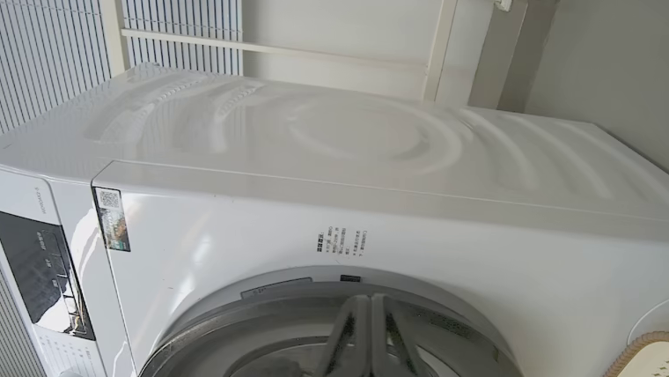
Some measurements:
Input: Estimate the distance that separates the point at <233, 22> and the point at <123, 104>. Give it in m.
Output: About 0.657 m
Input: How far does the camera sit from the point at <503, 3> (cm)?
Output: About 103.1 cm
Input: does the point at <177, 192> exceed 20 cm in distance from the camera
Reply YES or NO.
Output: YES
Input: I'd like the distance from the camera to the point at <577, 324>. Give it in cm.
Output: About 44.9 cm
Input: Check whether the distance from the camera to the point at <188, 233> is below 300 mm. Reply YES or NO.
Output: NO
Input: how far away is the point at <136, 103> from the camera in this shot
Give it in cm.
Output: About 57.9 cm
